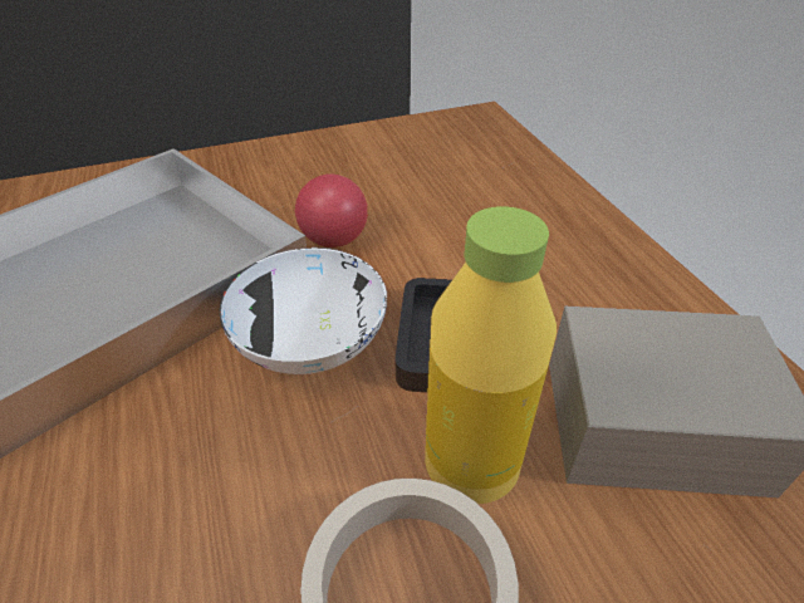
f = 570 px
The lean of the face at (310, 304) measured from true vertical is 55°.
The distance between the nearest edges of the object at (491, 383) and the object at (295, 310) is 5.7 cm.
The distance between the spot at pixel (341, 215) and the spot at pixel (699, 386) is 25.9 cm.
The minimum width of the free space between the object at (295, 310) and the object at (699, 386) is 10.6 cm.
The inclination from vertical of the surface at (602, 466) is 0°.
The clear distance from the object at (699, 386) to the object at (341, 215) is 17.3 cm.
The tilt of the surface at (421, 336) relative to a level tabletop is 0°.
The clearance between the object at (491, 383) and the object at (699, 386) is 2.3 cm.
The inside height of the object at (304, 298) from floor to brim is 3.6 cm.
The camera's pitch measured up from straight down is 47°.
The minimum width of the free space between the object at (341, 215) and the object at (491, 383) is 16.9 cm.
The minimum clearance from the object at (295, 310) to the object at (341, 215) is 3.4 cm.
